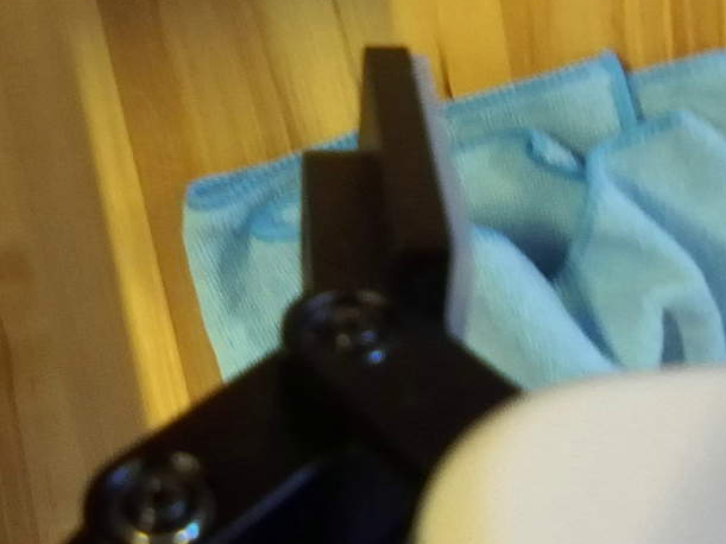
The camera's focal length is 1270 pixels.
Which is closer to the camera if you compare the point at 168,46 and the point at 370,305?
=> the point at 370,305
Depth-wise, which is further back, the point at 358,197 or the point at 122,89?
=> the point at 122,89
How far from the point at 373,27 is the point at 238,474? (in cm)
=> approx. 34.6 centimeters
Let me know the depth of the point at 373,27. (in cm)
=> approx. 42.9 centimeters
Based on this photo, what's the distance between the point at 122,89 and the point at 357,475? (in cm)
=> approx. 35.3 centimeters
